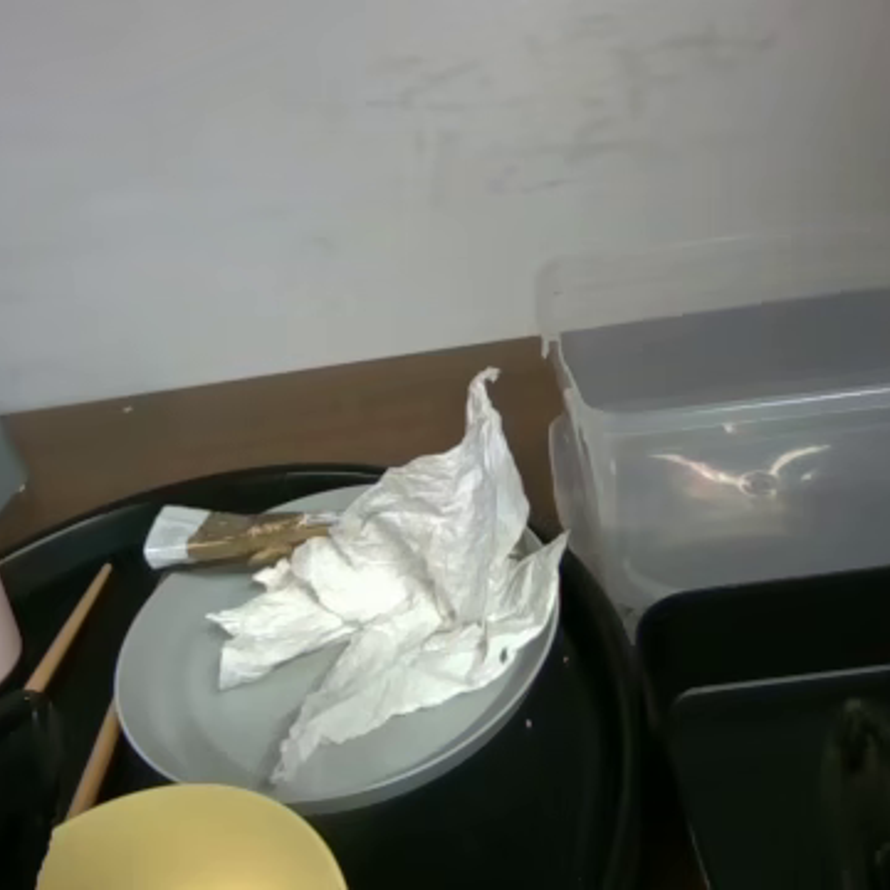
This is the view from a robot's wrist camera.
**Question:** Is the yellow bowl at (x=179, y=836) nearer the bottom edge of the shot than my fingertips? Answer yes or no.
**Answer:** Yes.

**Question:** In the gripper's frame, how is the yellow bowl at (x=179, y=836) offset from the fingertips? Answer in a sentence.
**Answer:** It's 77 millimetres left, 132 millimetres down and 94 millimetres forward.

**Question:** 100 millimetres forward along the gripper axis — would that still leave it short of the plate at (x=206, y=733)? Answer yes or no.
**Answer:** Yes.

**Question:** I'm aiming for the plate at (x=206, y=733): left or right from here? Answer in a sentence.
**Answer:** That's left.

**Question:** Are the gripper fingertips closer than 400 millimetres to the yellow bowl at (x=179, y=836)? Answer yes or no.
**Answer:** Yes.

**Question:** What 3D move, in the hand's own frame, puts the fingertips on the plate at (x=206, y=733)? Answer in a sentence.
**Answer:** Using the gripper's own axes, the move from the fingertips to the plate at (x=206, y=733) is 93 millimetres left, 166 millimetres down and 170 millimetres forward.

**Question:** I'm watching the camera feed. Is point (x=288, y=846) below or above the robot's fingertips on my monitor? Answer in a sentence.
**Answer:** Point (x=288, y=846) appears below the robot's fingertips in the picture.

